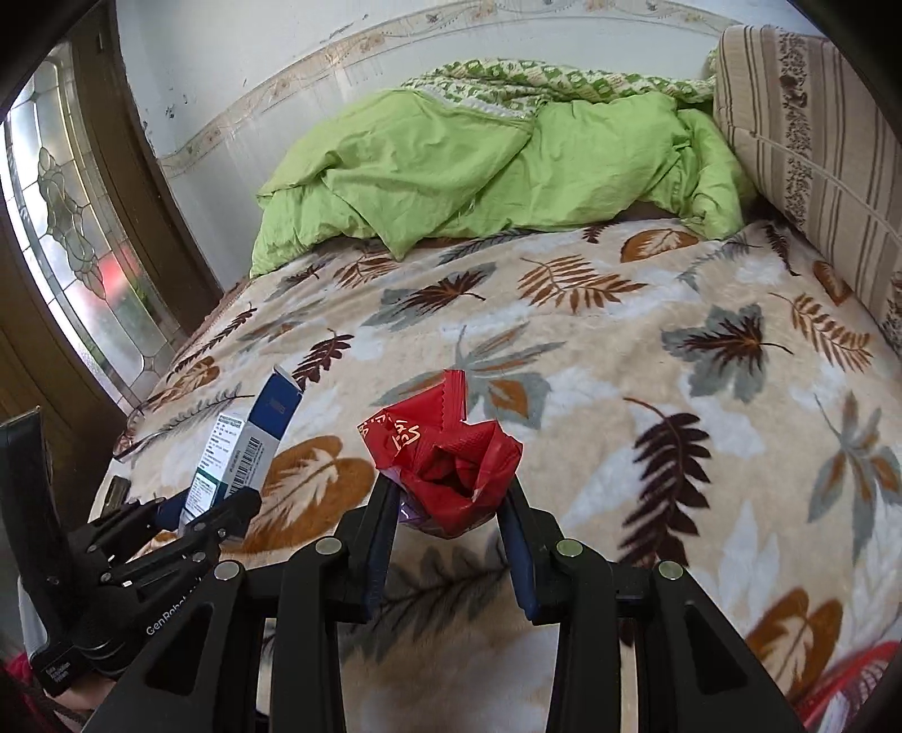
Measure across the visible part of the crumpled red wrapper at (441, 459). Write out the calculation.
True span ≈ 3.9 cm
Opposite edges: (400, 486), (499, 424)
Span in pixels = sqrt((499 - 400)^2 + (486 - 424)^2) = 117 px
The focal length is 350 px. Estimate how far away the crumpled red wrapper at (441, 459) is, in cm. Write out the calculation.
Depth = focal length * true span / span in pixels = 350 * 3.9 / 117 = 11.7 cm
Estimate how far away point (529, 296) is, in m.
0.384
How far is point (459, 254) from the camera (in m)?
0.523
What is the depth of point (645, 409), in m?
0.231
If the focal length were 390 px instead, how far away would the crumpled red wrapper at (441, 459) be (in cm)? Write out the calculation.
Depth = focal length * true span / span in pixels = 390 * 3.9 / 117 = 13.0 cm
